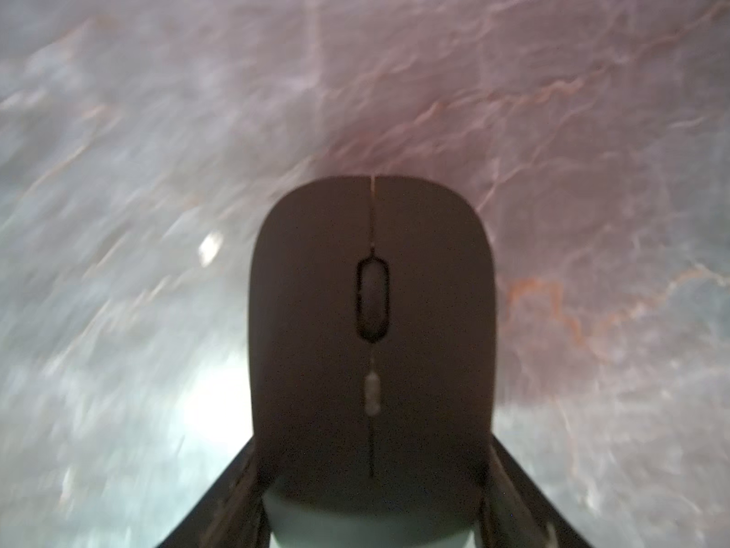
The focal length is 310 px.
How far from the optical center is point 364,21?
7.7cm

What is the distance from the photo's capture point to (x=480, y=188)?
0.087 m

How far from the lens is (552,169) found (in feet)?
0.278

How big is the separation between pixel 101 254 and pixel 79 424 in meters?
0.060

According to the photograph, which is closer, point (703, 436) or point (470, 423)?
point (470, 423)

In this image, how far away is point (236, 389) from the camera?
0.105 metres

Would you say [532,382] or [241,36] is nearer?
[241,36]

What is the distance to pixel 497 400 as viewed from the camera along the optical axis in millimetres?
104

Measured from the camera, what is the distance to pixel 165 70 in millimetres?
82

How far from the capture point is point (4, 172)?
0.090 metres

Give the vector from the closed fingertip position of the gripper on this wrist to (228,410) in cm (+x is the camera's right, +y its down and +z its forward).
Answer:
(-4.9, -0.5, 1.1)

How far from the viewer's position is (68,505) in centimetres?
12.1

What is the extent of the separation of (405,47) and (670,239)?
0.092 m

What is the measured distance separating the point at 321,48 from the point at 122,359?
10.9cm

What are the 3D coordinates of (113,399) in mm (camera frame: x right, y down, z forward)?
(-86, 40, 107)

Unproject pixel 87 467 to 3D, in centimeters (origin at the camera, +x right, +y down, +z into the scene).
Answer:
(-10.1, 6.6, 11.4)

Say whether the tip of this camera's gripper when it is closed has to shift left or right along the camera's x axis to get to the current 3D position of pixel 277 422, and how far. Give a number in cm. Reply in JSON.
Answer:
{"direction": "left", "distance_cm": 2.2}

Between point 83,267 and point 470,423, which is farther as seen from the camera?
point 83,267

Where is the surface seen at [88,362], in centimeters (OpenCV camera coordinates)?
(-9.2, 2.8, 10.4)

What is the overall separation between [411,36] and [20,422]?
17.3 cm

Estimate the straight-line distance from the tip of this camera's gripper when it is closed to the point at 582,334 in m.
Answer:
0.074

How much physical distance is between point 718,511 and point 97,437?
22.7 centimetres

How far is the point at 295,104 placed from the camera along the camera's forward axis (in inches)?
3.27

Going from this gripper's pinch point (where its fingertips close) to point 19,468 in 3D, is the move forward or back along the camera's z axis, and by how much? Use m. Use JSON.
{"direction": "forward", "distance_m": 0.020}
